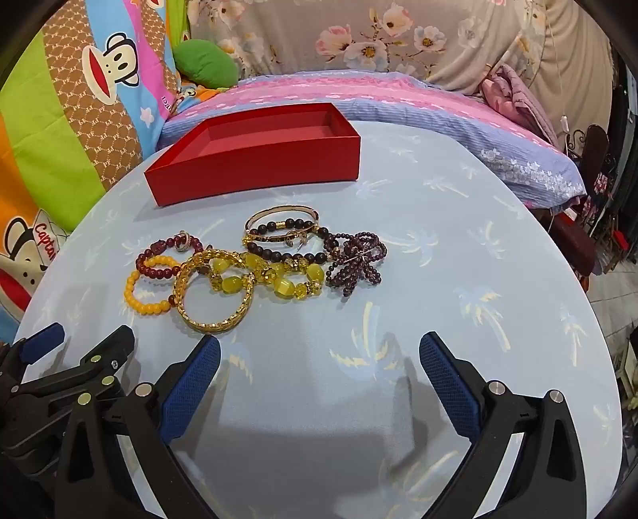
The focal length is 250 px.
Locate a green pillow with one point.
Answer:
(205, 64)

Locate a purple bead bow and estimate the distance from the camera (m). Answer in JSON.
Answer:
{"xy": [359, 260], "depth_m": 0.161}

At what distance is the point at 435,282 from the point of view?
16.0 centimetres

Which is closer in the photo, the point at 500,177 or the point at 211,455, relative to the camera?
the point at 211,455

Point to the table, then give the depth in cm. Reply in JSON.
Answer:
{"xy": [479, 240], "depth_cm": 18.8}

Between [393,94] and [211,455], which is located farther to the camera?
[393,94]

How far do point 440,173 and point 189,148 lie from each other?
0.365 metres

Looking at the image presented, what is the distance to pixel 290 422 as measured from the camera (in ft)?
0.347

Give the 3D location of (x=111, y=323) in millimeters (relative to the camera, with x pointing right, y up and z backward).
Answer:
(-167, -44, -142)

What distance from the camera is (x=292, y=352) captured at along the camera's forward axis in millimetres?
132

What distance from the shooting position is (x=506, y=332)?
128 mm

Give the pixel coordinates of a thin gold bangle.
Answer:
[279,214]

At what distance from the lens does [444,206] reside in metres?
0.221

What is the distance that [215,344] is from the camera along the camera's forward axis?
0.104m

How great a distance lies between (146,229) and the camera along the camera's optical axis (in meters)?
0.219

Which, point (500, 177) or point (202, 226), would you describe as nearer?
point (202, 226)

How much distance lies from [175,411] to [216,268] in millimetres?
122

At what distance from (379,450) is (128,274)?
234 mm

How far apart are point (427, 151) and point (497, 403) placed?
361 mm

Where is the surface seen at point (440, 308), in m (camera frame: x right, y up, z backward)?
(0.078, -0.026, -0.146)

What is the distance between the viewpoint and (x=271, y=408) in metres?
0.111
